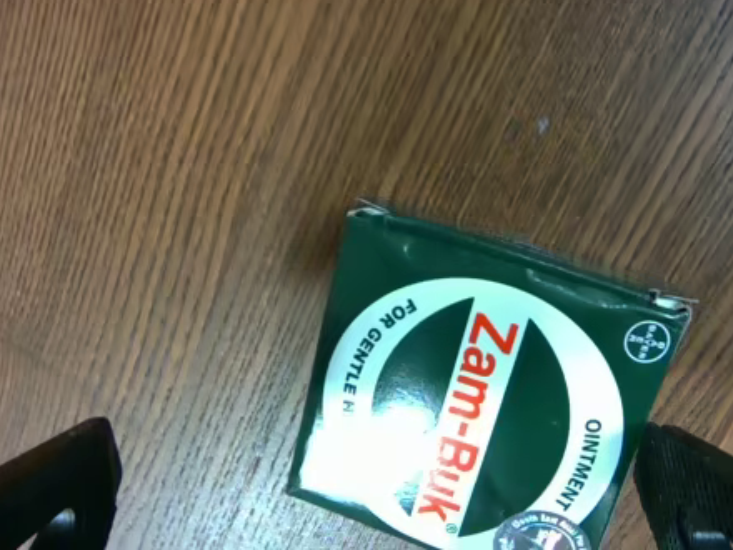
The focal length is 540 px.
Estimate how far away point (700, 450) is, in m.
0.079
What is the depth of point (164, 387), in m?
0.147
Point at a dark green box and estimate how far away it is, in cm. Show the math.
Pixel: (493, 357)
Opposite edges: (316, 353), (638, 439)
Size in the image = √((638 - 316)² + (439 - 353)²) = 333 px
Actual size ≈ 6.1 cm
Distance = focal length · actual size / size in the image = 540 · 6.1 / 333 = 9.9 cm
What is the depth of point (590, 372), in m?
0.094
